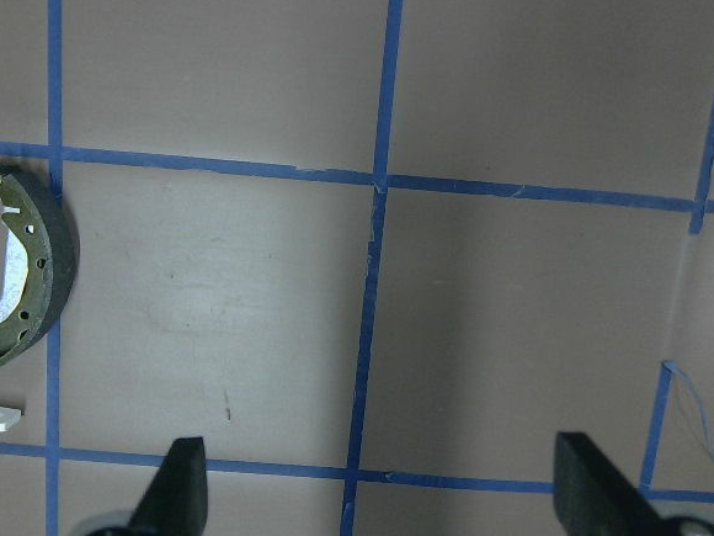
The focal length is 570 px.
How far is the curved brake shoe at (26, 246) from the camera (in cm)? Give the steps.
Actual span: about 13.3 cm
Edges: (15, 357), (34, 177)
Apparent span = sqrt((34 - 15)^2 + (357 - 177)^2) = 181 px
Distance from the camera = focal length * actual span / apparent span = 570 * 13.3 / 181 = 41.9 cm
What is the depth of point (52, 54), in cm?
40.6
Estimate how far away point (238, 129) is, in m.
0.416
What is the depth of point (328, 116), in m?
0.415
